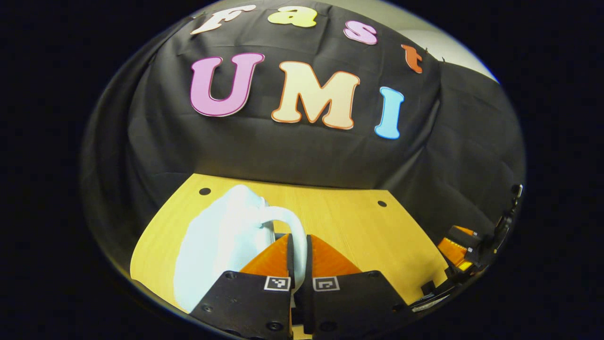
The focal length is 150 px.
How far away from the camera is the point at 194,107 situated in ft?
1.532

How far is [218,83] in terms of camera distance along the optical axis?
0.440m

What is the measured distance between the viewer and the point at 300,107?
0.544m

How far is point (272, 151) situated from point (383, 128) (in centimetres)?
54.6

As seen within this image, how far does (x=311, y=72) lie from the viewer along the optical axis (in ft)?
1.519

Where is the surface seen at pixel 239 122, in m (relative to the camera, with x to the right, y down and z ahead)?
(-0.255, -0.231, 0.548)

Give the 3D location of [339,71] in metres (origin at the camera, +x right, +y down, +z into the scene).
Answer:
(0.154, -0.464, 0.470)

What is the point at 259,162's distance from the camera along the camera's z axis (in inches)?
26.04

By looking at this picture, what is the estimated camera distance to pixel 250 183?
0.707 meters

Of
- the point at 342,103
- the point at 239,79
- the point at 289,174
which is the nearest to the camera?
the point at 239,79

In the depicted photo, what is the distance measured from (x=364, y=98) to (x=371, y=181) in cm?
50.8

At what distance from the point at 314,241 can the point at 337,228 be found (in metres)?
0.465

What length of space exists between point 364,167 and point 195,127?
2.780 feet

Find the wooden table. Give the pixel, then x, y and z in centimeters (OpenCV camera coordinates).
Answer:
[344, 212], at (19.1, 20.3, 62.8)

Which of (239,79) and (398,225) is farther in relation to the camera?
(398,225)

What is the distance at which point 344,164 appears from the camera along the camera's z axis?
2.348 ft

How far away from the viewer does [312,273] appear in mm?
73

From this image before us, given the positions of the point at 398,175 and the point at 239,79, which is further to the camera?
the point at 398,175

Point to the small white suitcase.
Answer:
[214,245]
